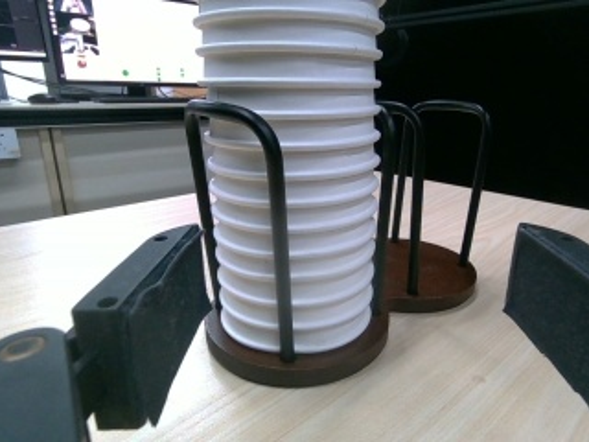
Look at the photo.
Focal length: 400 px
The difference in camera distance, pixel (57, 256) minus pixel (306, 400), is 17.0 cm.
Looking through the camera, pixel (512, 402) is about 17.9 cm away.
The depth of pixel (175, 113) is 116.8 cm.
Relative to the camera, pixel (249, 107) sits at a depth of 16.5 cm.
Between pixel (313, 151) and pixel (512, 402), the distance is 14.7 cm.
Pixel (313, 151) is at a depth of 16.8 cm.
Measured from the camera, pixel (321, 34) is 15.5 cm away.
